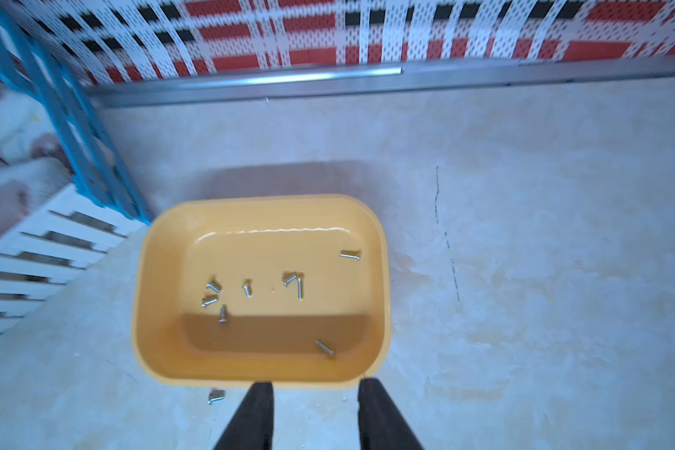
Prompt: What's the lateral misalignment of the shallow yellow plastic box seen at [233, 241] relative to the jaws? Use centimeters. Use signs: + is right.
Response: -9.6

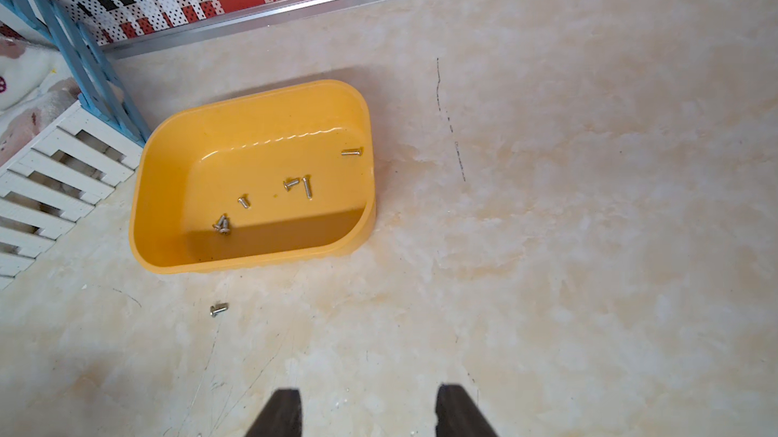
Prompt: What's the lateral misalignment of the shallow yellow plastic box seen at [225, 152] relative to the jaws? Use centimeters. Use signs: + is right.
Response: -16.7

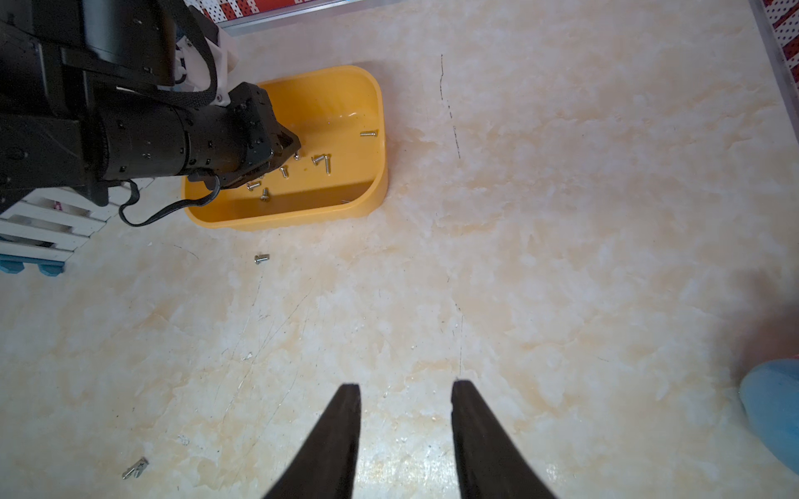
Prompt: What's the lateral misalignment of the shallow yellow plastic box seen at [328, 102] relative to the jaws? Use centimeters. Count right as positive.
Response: -9.7

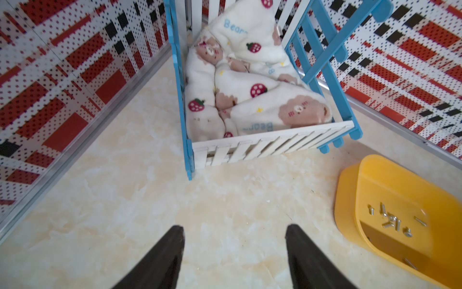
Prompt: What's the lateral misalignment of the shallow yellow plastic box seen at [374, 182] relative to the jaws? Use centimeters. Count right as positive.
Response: +31.3

